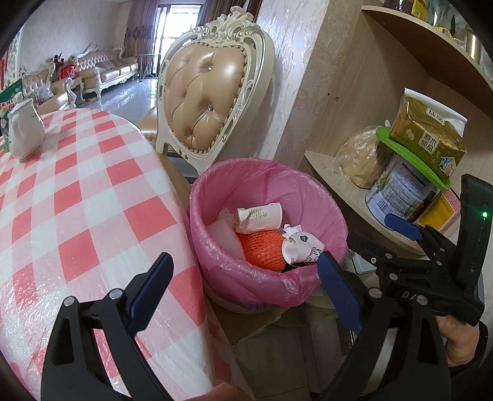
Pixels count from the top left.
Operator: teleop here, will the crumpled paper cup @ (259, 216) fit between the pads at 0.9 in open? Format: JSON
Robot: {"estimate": false}
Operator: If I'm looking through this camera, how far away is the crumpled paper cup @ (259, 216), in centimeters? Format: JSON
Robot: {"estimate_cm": 34.7}
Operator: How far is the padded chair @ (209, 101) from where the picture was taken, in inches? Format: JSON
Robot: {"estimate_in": 18.6}
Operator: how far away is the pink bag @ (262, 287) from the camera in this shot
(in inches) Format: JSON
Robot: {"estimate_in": 6.9}
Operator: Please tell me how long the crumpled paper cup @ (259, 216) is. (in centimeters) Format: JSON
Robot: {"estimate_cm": 8.7}
